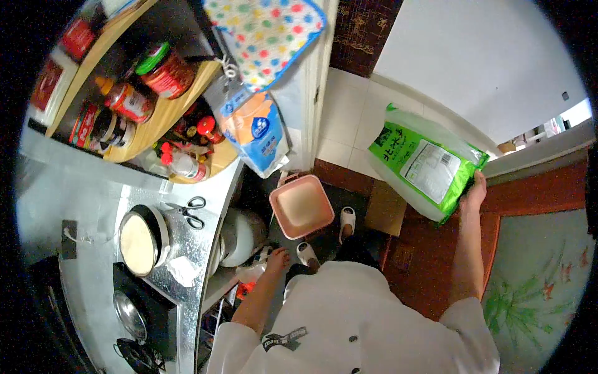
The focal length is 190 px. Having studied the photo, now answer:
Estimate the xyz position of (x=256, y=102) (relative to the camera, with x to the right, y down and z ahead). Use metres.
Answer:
(-0.113, -0.218, 0.456)

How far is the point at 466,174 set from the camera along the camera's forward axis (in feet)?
1.266

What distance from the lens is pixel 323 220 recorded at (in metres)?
1.186

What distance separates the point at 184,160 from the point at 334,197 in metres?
1.199

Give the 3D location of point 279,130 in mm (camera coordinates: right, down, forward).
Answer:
(-65, -182, 599)

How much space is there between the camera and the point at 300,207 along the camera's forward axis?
3.976 ft

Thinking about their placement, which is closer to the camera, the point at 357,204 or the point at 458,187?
the point at 458,187

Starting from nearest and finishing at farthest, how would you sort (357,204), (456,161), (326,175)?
(456,161)
(357,204)
(326,175)

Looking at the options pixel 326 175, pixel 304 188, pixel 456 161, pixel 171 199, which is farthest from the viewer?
pixel 326 175

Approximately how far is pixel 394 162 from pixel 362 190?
72.7 cm

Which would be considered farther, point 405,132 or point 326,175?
point 326,175

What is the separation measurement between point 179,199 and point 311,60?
64.5 cm

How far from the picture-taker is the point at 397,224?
3.879 feet

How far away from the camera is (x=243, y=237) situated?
0.907 metres

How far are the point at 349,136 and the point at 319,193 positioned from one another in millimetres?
618

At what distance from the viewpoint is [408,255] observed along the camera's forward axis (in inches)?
44.10

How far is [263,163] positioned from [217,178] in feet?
0.572

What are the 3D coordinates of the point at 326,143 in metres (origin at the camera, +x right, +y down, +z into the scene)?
(0.232, -0.367, 1.573)

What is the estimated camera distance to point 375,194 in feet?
4.308

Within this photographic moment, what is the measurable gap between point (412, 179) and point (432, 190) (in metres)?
0.088

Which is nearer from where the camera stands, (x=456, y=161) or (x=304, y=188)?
(x=456, y=161)

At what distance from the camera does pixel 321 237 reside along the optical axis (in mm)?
1370

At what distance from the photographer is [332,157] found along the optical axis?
150.5cm
